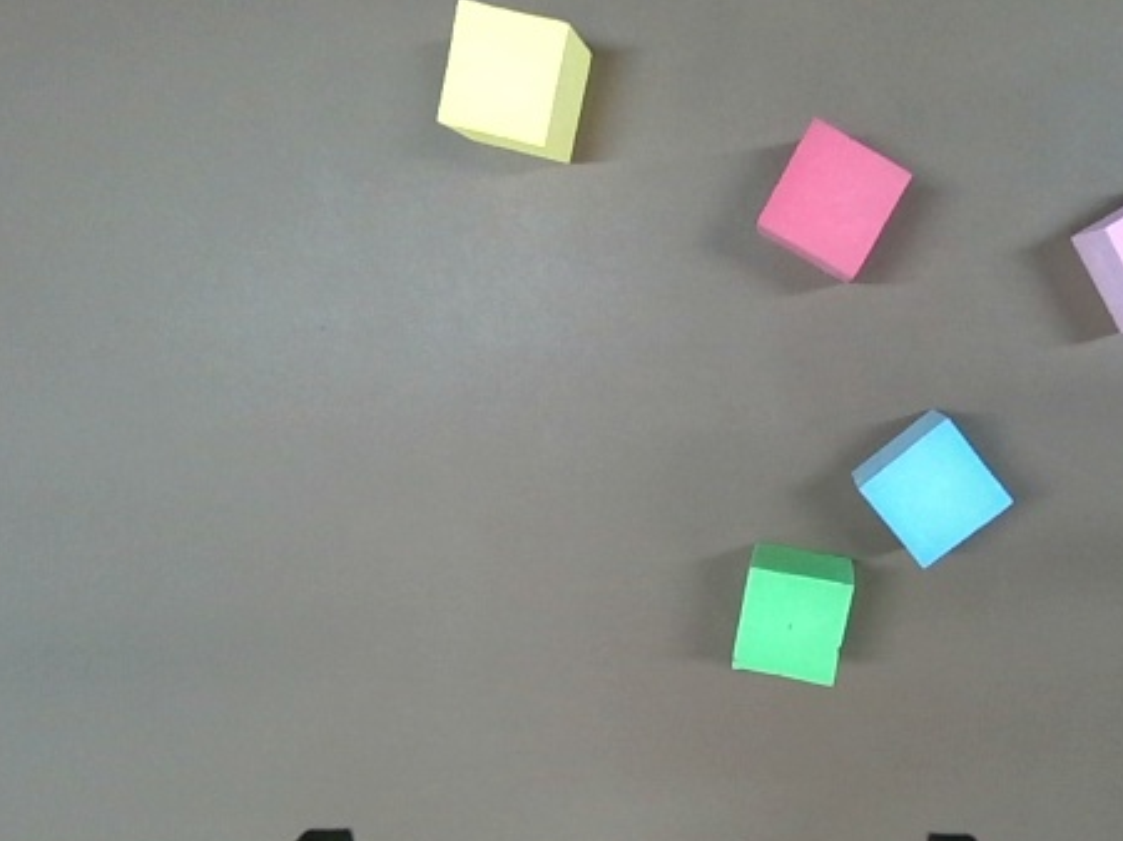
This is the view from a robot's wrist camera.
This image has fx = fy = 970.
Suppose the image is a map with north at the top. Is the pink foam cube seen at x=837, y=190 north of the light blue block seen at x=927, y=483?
Yes
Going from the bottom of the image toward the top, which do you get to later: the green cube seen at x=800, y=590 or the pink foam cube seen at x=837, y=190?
The pink foam cube
